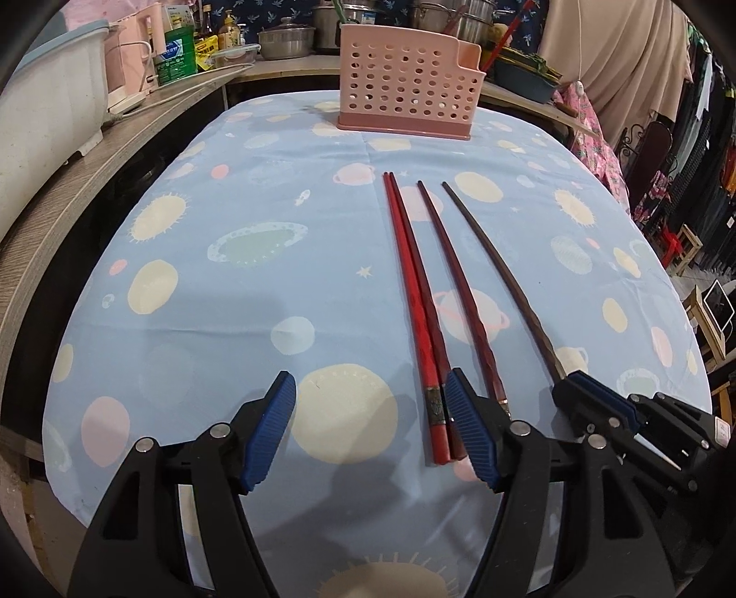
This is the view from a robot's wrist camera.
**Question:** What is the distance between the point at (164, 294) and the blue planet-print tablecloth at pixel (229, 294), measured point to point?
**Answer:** 5.3 centimetres

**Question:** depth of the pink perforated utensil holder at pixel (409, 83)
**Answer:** 26.5 centimetres

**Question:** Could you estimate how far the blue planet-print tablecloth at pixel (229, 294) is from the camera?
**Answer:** 16.3 centimetres

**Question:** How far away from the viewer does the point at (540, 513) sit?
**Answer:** 4.1 centimetres

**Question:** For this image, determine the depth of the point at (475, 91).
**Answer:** 27.4 centimetres

